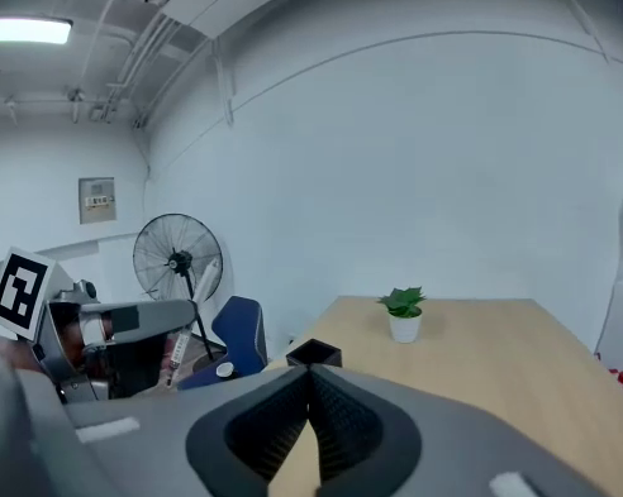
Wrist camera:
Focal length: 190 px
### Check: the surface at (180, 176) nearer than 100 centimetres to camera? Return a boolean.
False

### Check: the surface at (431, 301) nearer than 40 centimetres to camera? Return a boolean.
False

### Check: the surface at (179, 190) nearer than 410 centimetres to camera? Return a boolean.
True

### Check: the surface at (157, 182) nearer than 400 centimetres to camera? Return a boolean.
True

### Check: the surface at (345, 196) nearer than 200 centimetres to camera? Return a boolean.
True

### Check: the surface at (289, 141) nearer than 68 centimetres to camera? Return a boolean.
False

